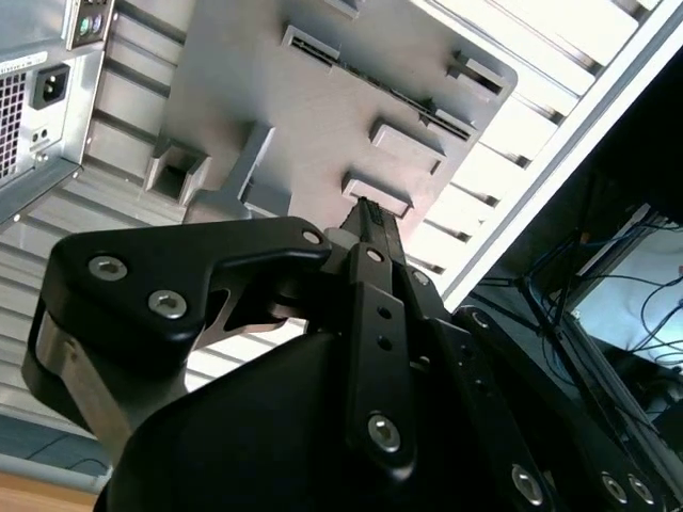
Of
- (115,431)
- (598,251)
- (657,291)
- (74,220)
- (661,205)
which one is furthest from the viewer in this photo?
(657,291)

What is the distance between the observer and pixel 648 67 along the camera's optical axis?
0.981ft

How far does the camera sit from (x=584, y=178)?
1.19 m

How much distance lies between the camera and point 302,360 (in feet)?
0.27

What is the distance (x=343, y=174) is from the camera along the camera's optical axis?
33.5 centimetres

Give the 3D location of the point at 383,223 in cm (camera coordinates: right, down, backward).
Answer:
(1.6, -1.1, -15.5)

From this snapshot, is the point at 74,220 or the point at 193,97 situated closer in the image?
the point at 193,97

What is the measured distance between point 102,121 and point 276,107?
134 mm

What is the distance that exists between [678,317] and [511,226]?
4.625ft

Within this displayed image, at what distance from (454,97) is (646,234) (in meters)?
1.18

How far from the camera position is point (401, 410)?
72mm

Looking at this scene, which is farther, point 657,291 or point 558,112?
point 657,291

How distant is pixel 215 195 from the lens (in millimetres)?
204

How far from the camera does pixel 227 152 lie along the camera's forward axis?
0.33 metres

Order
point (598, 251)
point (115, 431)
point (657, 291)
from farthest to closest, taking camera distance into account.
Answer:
point (657, 291) → point (598, 251) → point (115, 431)

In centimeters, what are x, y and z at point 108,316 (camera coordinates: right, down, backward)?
(-3.9, 1.1, -7.1)

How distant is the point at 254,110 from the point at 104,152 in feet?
0.42

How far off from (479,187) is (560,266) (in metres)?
1.14

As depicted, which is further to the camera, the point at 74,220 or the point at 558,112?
the point at 74,220

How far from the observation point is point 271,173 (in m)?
0.33

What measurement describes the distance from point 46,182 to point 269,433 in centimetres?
30.7

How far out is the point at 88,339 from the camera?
0.243 ft

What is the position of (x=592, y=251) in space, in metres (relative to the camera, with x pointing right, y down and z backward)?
(0.700, -0.004, -1.163)
